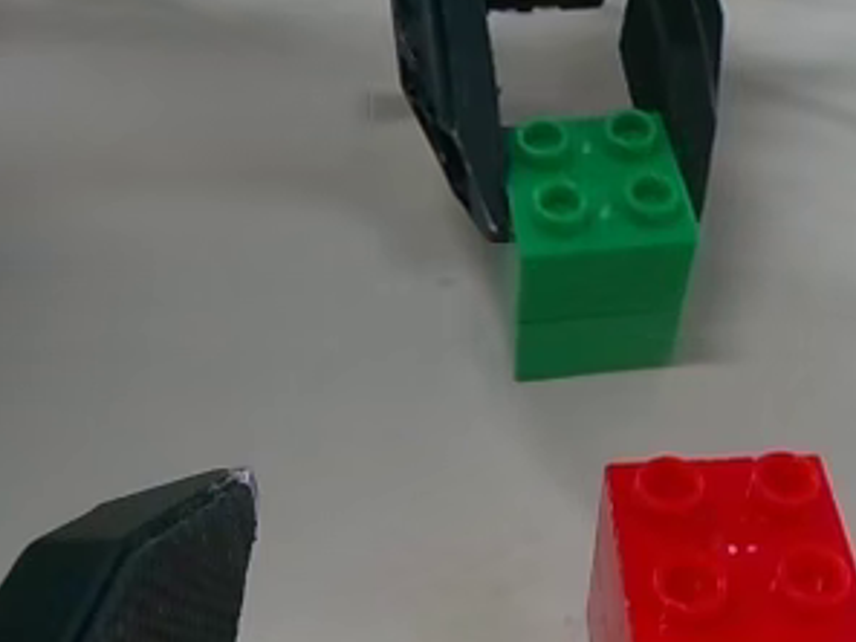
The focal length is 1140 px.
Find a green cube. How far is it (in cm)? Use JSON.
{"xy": [602, 215], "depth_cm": 19.8}
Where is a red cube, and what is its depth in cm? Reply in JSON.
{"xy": [733, 626], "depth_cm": 14.0}
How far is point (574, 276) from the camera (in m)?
0.20
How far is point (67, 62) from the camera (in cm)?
28.6
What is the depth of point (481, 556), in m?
0.19
